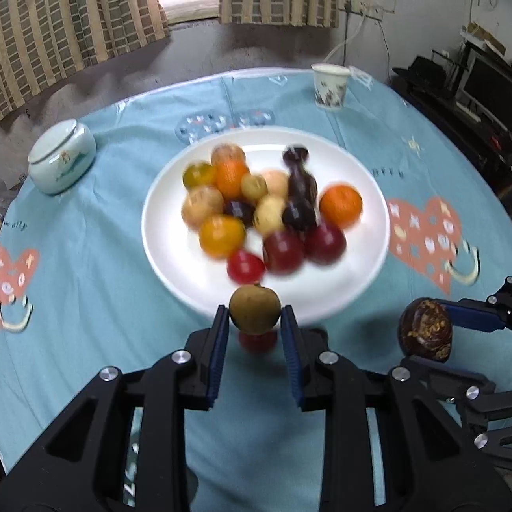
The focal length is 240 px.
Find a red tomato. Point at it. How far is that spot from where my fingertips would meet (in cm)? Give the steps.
Where the fingertips would meet: pixel (253, 313), depth ≈ 13.1 cm
Red tomato: pixel (245, 269), depth ≈ 19.8 cm
Ahead = object depth - fingertip depth = 19.8 - 13.1 = 6.7 cm
Right of the fingertips ≈ -0.6 cm
Down from the fingertips ≈ -1.9 cm
Distance = sqrt(ahead^2 + right^2 + down^2) = sqrt(6.7^2 + (-0.6)^2 + (-1.9)^2) = 7.0 cm
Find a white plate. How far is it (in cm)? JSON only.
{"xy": [316, 292], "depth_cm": 20.8}
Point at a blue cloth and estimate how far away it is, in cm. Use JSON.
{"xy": [101, 306], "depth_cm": 21.1}
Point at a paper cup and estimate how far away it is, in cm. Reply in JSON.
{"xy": [331, 77], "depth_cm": 32.3}
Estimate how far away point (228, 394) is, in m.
0.174
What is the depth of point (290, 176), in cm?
23.1
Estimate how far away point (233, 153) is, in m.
0.261
